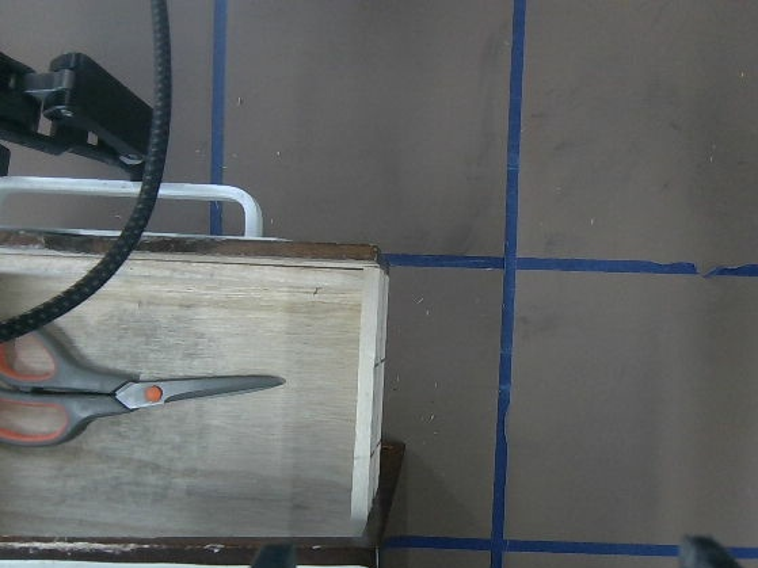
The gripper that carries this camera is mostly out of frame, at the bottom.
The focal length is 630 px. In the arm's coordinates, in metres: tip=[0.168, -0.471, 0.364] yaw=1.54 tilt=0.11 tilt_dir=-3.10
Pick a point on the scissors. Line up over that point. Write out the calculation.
Scissors: pixel (58, 396)
Spot straight below the gripper: (459, 400)
Offset right in the picture ≈ -0.254 m
Offset up in the picture ≈ 0.021 m
Picture right, in the arm's axes = (cos(yaw), sin(yaw)) = (cos(1.54), sin(1.54)) = (0.031, 1.000)
Picture up, in the arm's axes = (-sin(yaw), cos(yaw)) = (-1.000, 0.031)
Move = offset right × picture right + offset up × picture up = -0.254 × (0.031, 1.000) + 0.021 × (-1.000, 0.031) = (-0.029, -0.253) m
New position = tip + move = (0.168, -0.471) + (-0.029, -0.253) = (0.139, -0.724) m
Length of the move = √((-0.029)² + (-0.253)²) = 0.255 m
Lined up before moving (within 0.02 m)? 0.255 ≥ 0.02, so no
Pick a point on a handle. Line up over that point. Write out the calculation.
Handle: pixel (34, 419)
Spot straight below the gripper: (459, 400)
Offset right in the picture ≈ -0.272 m
Offset up in the picture ≈ 0.007 m, after correcting for the viewing angle (in raw pixels, the point is below the landing spot)
Picture right, in the arm's axes = (cos(yaw), sin(yaw)) = (cos(1.54), sin(1.54)) = (0.031, 1.000)
Picture up, in the arm's axes = (-sin(yaw), cos(yaw)) = (-1.000, 0.031)
Move = offset right × picture right + offset up × picture up = -0.272 × (0.031, 1.000) + 0.007 × (-1.000, 0.031) = (-0.015, -0.272) m
New position = tip + move = (0.168, -0.471) + (-0.015, -0.272) = (0.153, -0.743) m
Length of the move = √((-0.015)² + (-0.272)²) = 0.272 m
Lined up before moving (within 0.02 m)? 0.272 ≥ 0.02, so no
